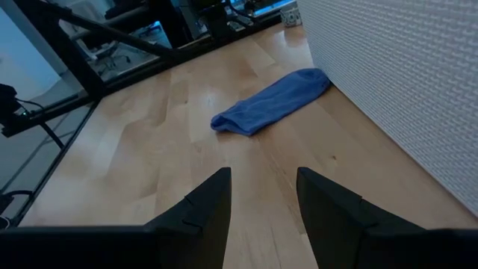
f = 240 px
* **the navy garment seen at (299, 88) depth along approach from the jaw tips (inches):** 9.7
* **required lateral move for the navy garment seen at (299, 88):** right
